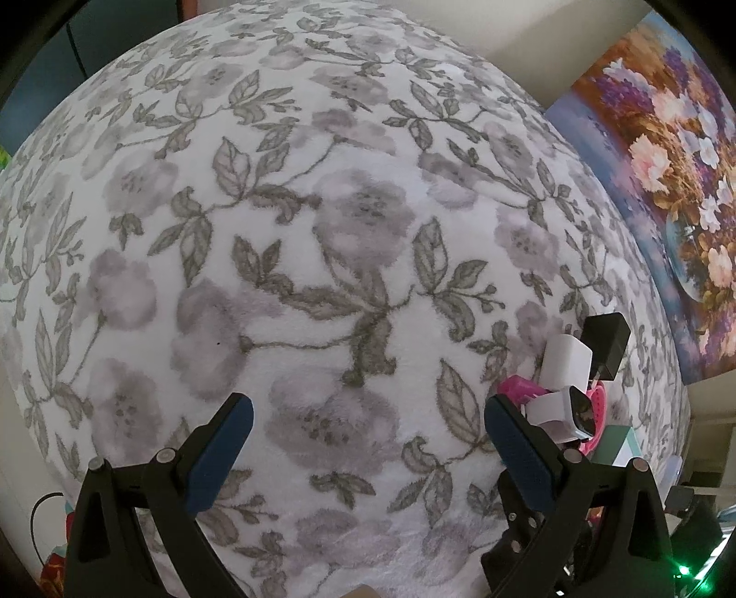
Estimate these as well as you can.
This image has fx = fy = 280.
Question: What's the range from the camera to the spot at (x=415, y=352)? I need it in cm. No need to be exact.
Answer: Approx. 16 cm.

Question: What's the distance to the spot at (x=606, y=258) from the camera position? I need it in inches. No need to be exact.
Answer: Approx. 9 in.

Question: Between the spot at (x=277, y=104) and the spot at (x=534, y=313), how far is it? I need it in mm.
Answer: Approx. 262 mm.

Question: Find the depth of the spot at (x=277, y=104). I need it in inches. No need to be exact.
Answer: Approx. 7 in.

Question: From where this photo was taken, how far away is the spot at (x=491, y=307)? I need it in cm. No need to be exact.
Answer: Approx. 18 cm.

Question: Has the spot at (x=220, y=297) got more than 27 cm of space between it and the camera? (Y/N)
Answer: N.

